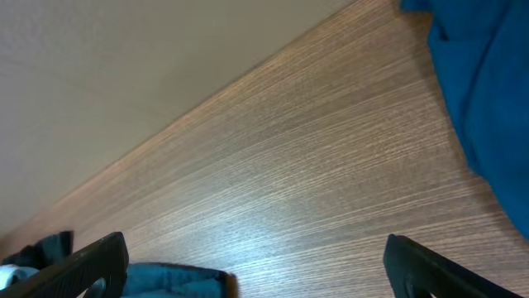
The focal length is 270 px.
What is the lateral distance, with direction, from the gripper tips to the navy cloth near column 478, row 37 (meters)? right 0.166 meters
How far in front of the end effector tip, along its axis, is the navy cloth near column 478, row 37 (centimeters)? about 15.2 centimeters
